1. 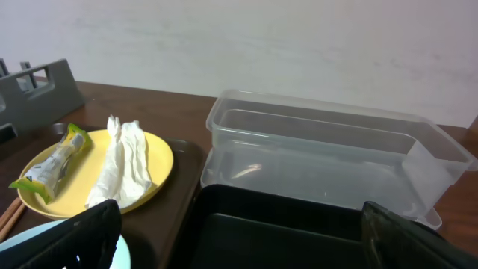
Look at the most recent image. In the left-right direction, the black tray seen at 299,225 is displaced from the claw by 2.9 inches to the right.
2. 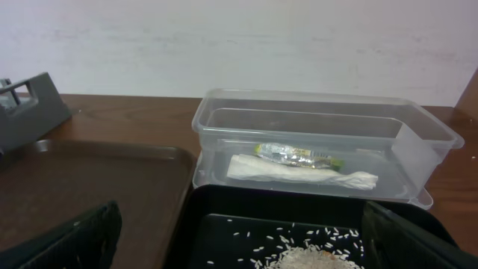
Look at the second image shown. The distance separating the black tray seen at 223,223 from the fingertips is 8.2 inches.
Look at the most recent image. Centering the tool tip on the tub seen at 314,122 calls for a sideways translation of 5.0 inches to the right.
